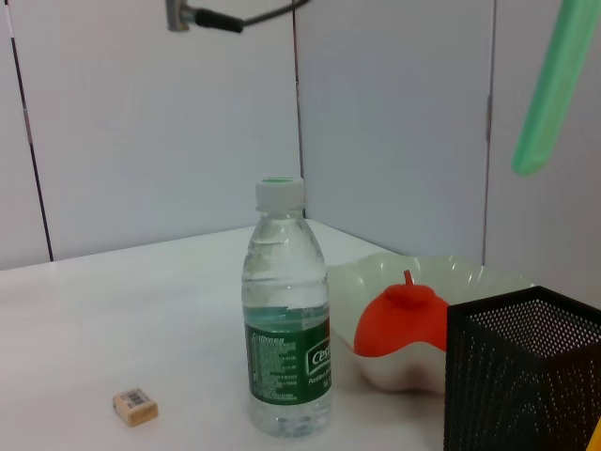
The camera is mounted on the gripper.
Estimate the camera's range to point <445, 222>. (Unit: mm)
674

Depth reading at point <200, 154> (mm)?
885

Checking: how far is point <89, 320> from point <458, 49> (mm)?
485

Quick one: point <405, 166> or point <451, 75>, which is farther out from the camera?
point <405, 166>

depth from camera for point <89, 320>
(Unit: mm)
600

Can you measure point <451, 75> to point <405, 166> (mm)?
136

Tell me how far into the scene point <473, 23> sits, measured from the camera. (Unit: mm)
589

Distance from point <473, 23> to point <200, 154> (mm)?
459

